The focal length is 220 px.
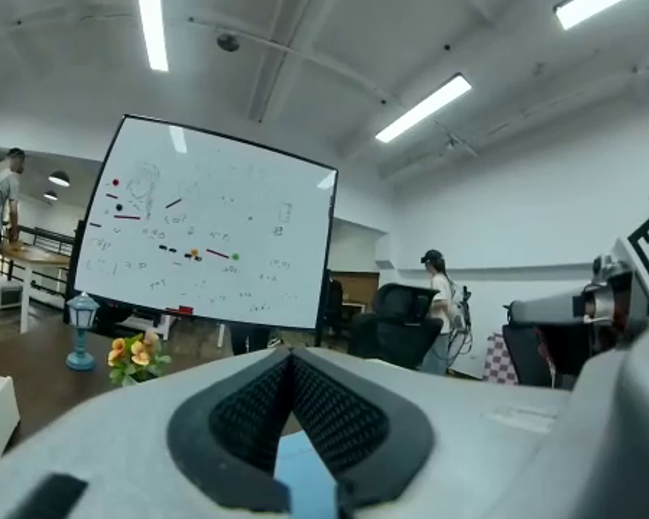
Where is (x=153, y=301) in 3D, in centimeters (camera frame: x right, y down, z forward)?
(-71.4, 19.3, 74.7)

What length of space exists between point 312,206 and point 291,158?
28.0 cm

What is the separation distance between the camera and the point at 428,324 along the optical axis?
1007 mm

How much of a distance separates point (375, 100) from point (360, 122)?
1.570 feet

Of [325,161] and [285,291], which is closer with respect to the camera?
[285,291]

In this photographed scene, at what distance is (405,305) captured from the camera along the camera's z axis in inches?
37.36

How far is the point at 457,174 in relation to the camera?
118.19 inches

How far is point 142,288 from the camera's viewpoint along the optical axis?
72.5cm

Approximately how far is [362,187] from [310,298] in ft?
10.128

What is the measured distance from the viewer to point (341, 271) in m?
5.196

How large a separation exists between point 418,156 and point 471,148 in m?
0.808

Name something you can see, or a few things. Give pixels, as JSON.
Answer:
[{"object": "blue cover", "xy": [308, 492]}]

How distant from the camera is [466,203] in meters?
2.871

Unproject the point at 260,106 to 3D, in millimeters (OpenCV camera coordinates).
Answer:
(-832, -2177, 2565)

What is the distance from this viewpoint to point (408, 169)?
352.5cm

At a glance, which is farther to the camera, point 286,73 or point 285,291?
point 286,73

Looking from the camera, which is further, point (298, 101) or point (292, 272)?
point (298, 101)

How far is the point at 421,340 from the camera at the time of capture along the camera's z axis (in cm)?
101.2
